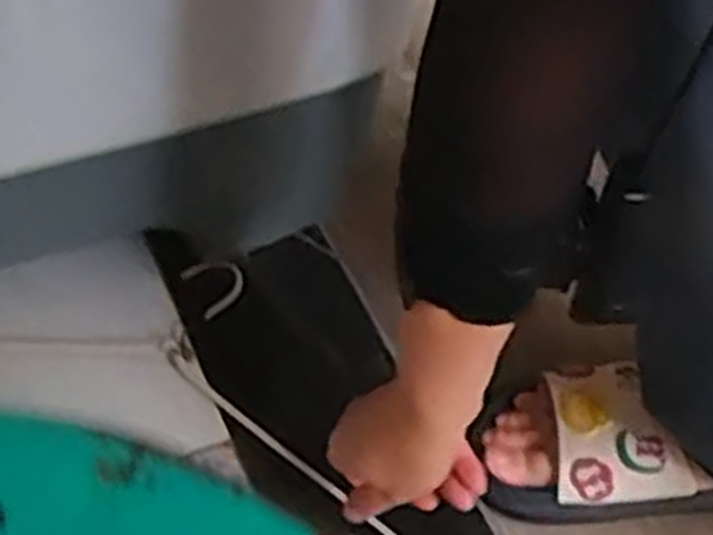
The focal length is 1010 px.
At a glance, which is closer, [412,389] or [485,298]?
[485,298]

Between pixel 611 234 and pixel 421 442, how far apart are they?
14.3 cm

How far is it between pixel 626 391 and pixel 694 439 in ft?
0.264

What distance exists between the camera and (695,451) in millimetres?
605

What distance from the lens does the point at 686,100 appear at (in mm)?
407

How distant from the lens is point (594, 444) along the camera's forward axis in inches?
25.82

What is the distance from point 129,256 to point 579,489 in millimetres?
331

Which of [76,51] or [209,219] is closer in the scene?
[76,51]

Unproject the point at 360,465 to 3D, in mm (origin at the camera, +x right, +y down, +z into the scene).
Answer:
(2, 104, 532)

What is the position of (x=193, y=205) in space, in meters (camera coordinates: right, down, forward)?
(-0.112, -0.043, 0.691)

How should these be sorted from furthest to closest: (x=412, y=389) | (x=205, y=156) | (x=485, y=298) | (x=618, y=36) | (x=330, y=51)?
(x=205, y=156) > (x=330, y=51) > (x=412, y=389) > (x=485, y=298) > (x=618, y=36)

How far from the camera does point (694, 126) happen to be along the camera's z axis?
41.7 cm

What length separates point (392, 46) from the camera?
0.659m

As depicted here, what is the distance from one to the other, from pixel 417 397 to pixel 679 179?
0.513 ft

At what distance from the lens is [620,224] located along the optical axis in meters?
0.431

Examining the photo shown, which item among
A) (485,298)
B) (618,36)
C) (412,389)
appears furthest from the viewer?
(412,389)

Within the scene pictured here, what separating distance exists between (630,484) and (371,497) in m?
0.188

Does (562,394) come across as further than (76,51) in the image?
Yes

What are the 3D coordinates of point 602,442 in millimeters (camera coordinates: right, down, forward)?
(153, 110, 655)

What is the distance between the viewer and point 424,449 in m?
0.510

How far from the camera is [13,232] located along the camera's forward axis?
2.106 feet

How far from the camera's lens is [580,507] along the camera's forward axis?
2.175ft

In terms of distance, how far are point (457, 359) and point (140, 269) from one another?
28.7cm
